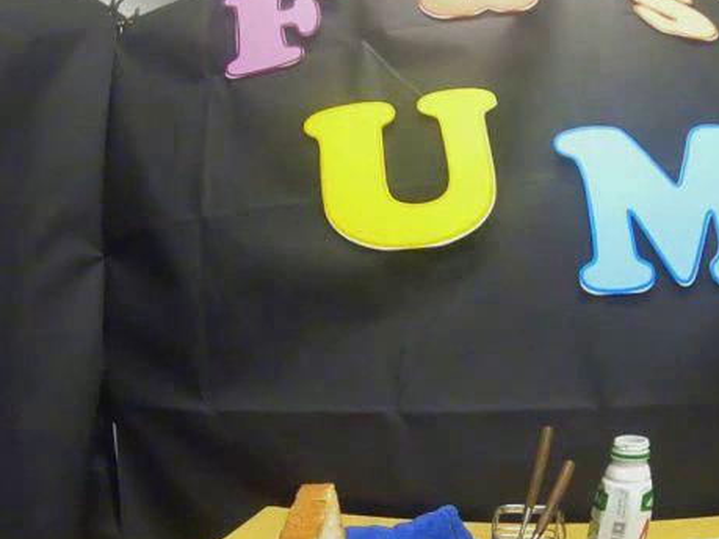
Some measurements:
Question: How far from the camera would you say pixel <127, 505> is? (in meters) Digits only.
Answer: 0.838

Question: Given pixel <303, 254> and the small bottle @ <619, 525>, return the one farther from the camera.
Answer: pixel <303, 254>

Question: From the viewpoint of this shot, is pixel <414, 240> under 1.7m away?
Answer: Yes

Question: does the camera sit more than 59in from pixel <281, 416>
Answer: No

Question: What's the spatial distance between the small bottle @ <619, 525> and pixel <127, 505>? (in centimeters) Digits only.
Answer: 89.4

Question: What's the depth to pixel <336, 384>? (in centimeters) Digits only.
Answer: 75.8

